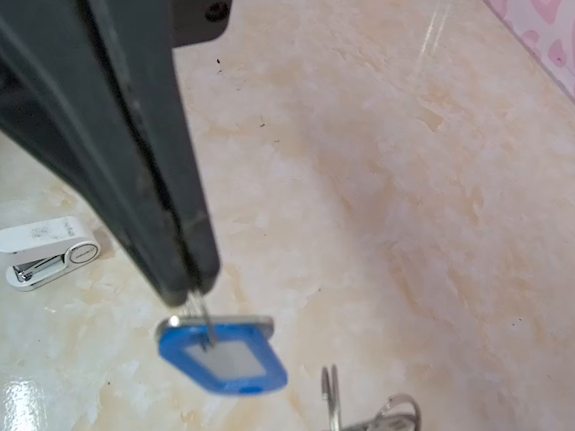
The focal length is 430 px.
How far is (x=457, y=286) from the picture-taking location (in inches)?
14.98

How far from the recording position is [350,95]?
51.4 centimetres

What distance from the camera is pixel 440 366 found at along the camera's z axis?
1.120ft

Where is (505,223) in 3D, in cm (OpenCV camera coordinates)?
(22.9, 0.8, 42.3)

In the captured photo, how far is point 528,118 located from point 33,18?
573mm

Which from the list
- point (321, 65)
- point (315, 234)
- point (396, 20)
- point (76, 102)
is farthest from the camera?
point (396, 20)

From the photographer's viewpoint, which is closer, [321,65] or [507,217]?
[507,217]

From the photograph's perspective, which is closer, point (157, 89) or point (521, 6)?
point (157, 89)

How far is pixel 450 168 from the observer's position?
18.12 inches

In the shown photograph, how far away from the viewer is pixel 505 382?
335 mm

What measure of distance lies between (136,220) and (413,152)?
0.439m

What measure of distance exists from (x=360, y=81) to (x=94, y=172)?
500mm

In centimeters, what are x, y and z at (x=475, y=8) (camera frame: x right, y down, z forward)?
(30.2, -31.0, 65.2)

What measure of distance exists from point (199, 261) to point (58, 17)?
0.129 feet

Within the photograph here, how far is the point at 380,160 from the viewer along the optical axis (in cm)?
46.0

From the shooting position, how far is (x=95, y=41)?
0.070 meters

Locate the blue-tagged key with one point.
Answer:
(222, 355)

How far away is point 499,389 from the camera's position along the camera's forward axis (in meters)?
0.332
